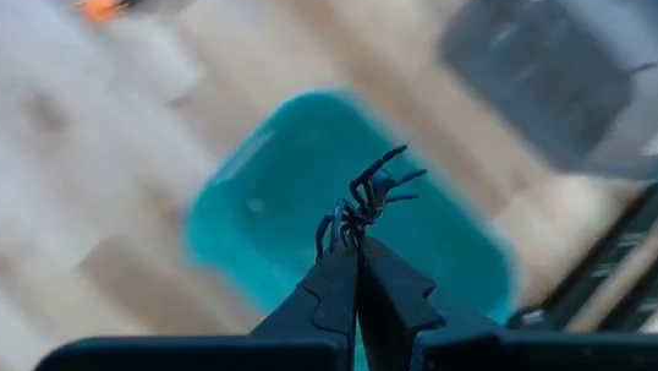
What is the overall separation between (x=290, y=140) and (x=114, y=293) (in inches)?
7.22

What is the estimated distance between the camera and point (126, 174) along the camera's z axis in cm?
30.8

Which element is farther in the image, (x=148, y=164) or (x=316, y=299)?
(x=148, y=164)

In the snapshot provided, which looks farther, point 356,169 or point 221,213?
point 356,169

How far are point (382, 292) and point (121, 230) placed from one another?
29.0 centimetres

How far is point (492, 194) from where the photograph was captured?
0.356 metres

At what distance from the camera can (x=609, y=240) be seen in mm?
367

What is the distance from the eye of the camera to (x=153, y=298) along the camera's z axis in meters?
0.311

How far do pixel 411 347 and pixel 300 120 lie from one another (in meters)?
0.251

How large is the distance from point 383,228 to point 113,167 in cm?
22.2

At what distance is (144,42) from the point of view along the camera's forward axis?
1.022 ft

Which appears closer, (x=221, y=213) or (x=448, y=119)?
(x=221, y=213)

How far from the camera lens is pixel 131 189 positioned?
309mm

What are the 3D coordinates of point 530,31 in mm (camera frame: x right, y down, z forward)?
(182, -140, 362)

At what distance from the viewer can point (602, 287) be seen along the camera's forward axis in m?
0.357

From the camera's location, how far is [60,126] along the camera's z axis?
11.85 inches

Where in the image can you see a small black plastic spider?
(369,196)

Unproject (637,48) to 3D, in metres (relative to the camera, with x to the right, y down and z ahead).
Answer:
(0.292, -0.130, 0.379)
